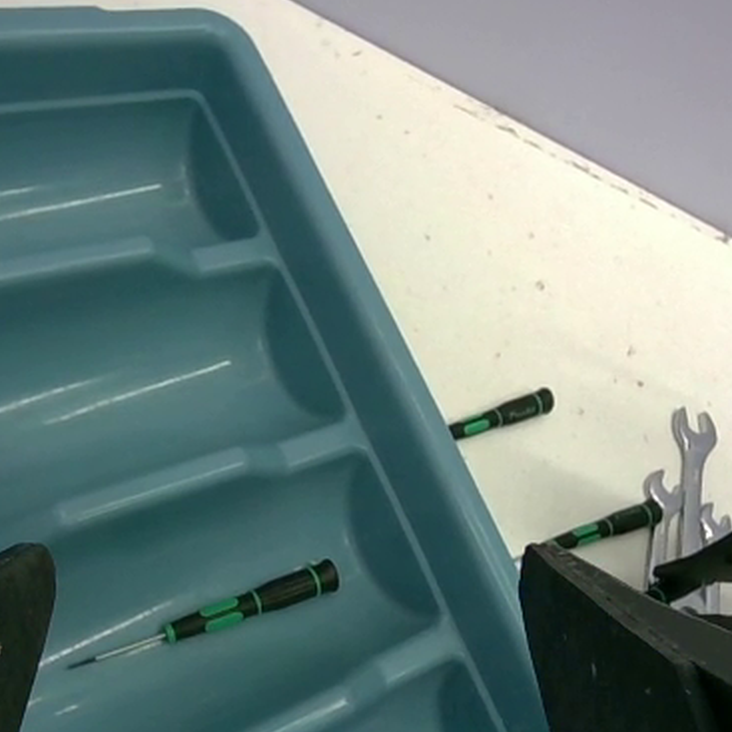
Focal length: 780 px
[request] Quick one: tapping the green-marked screwdriver seen at (316, 581) to move it nearer the thin black-handled screwdriver seen at (533, 403). right or left side, as seen in the image?
[reply] left
[request] Should I tell a person facing the camera to turn to their left from the thin black-handled screwdriver seen at (533, 403) to find the green-marked screwdriver seen at (316, 581)?
[reply] no
